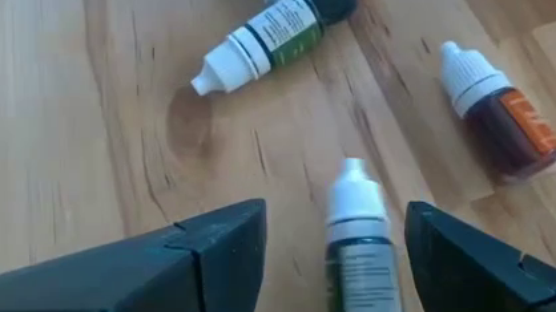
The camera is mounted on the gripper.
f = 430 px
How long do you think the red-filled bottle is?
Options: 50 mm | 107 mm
50 mm

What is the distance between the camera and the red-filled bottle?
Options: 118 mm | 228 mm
118 mm

